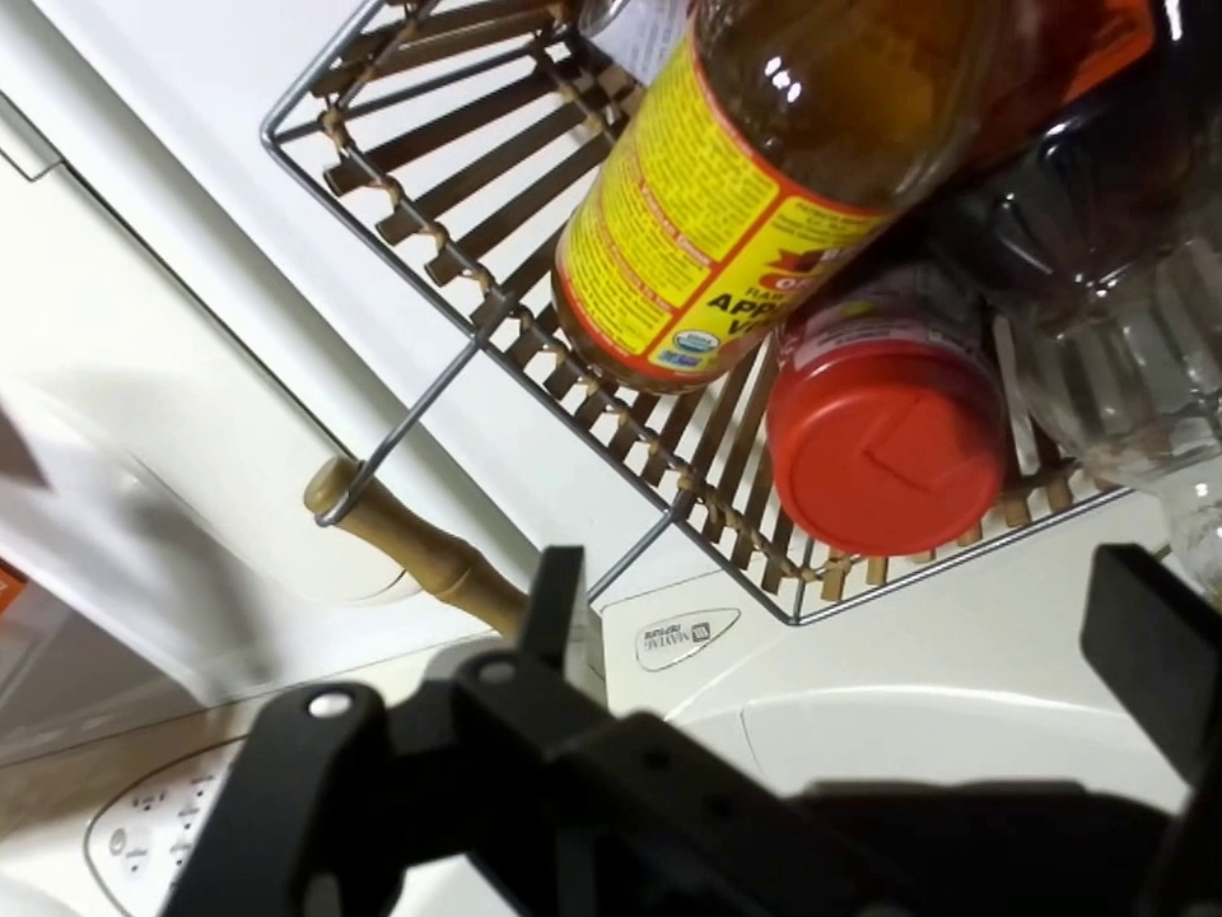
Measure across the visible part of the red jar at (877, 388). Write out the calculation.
Actual size ≈ 7.5 cm
Endpoints: (856, 287), (914, 555)
Apparent size = √((914 - 856)² + (555 - 287)²) = 274 px
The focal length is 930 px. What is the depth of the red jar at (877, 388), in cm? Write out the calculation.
Depth = focal length · actual size / apparent size = 930 · 7.5 / 274 = 25.5 cm
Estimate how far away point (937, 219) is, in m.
0.26
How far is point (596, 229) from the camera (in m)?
0.26
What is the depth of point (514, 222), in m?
0.30
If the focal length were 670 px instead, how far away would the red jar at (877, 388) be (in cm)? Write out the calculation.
Depth = focal length · actual size / apparent size = 670 · 7.5 / 274 = 18.3 cm
